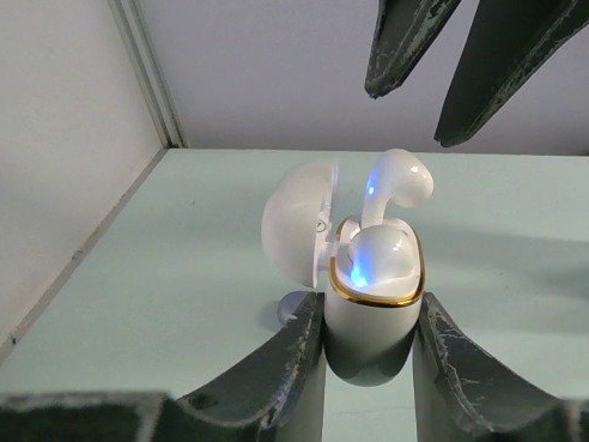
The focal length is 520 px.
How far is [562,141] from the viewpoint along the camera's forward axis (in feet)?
2.516

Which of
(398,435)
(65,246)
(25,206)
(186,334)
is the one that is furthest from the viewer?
(65,246)

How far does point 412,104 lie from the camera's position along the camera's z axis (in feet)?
2.613

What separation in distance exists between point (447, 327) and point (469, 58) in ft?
0.302

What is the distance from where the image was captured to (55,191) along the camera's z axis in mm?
705

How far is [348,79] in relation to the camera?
0.799 m

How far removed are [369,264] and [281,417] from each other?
0.167 feet

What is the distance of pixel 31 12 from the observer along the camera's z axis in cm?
66.9

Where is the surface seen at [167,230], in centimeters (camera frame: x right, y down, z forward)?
(-16.7, 1.4, 73.0)

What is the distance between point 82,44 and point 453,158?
536mm

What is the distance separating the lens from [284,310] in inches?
22.00

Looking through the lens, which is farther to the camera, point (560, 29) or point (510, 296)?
point (510, 296)

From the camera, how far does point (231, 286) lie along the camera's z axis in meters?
0.624

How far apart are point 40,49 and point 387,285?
0.687 metres

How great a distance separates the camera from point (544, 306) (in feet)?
1.698

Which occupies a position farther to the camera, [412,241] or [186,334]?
[186,334]

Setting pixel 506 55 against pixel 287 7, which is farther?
pixel 287 7

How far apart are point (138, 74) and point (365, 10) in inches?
14.66

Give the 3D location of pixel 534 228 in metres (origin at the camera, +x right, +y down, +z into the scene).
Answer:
(0.302, 0.009, 0.610)

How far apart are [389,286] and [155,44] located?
2.695 ft

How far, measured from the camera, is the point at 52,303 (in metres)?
0.656

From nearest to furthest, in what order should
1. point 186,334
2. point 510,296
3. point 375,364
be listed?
1. point 375,364
2. point 510,296
3. point 186,334

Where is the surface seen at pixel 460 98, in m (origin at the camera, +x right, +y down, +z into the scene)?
(0.051, -0.038, 0.154)
